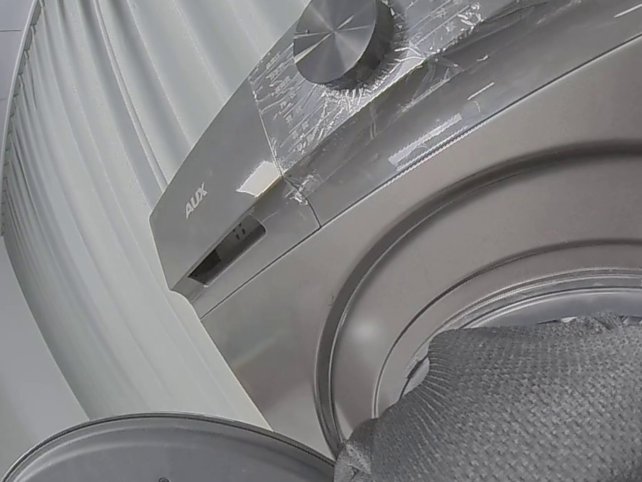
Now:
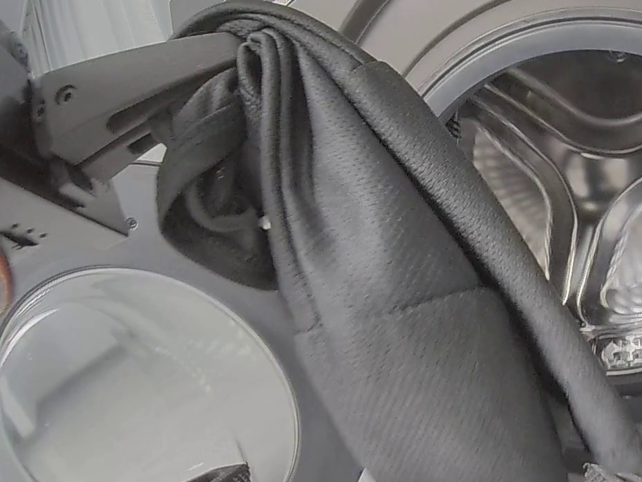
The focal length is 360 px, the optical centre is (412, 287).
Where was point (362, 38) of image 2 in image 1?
[352, 305]
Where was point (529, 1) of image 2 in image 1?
[519, 269]
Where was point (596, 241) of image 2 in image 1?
hidden
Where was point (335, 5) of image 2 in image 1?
[323, 271]
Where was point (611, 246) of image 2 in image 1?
hidden
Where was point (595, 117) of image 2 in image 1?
hidden
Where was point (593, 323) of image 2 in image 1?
hidden
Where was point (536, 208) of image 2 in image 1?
hidden
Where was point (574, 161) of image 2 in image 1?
hidden
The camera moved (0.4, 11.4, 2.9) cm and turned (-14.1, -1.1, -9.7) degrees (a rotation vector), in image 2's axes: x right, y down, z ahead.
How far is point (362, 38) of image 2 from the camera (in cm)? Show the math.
In image 1: (352, 305)
Lens distortion: too large to triangulate
Estimated depth ≈ 22.0 cm
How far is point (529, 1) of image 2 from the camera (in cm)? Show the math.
In image 1: (519, 269)
Lens distortion: too large to triangulate
Estimated depth ≈ 16.5 cm
